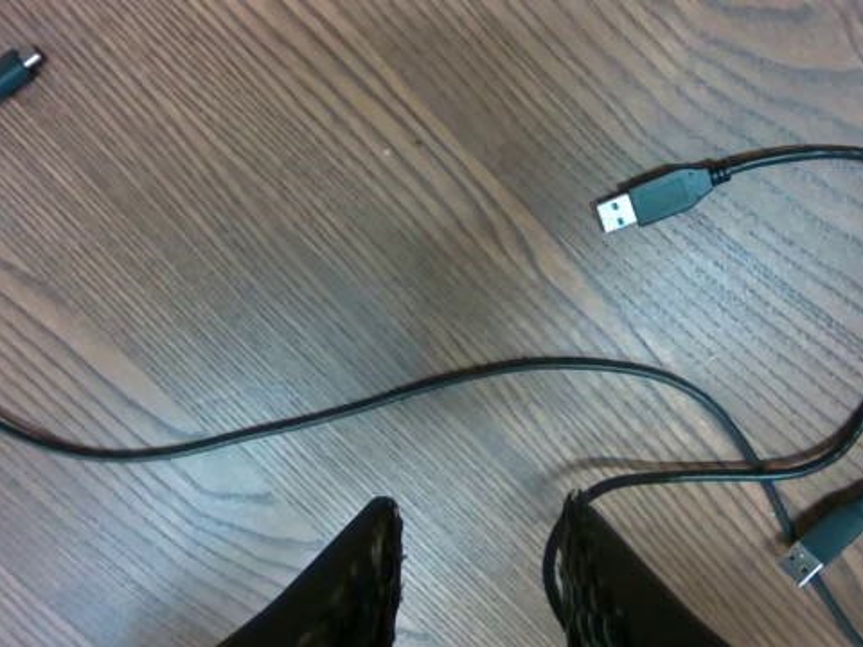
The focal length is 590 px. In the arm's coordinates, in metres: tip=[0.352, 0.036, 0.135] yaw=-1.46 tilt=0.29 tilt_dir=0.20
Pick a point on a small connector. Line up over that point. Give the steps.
Small connector: pixel (669, 191)
Where the gripper would land: (496, 349)
Offset right in the picture: about 0.064 m
Offset up in the picture: about 0.062 m
Picture right, in the arm's axes = (cos(yaw), sin(yaw)) = (cos(-1.46), sin(-1.46)) = (0.111, -0.994)
Picture up, in the arm's axes = (-sin(yaw), cos(yaw)) = (0.994, 0.111)
Move = offset right * picture right + offset up * picture up = 0.064 * (0.111, -0.994) + 0.062 * (0.994, 0.111) = (0.069, -0.057) m
Goal = tip + move = (0.352, 0.036) + (0.069, -0.057) = (0.421, -0.021) m
Distance to move = sqrt(0.069^2 + (-0.057)^2) = 0.089 m
Lined up to begin with (within 0.02 m)? 0.089 >= 0.02, so no
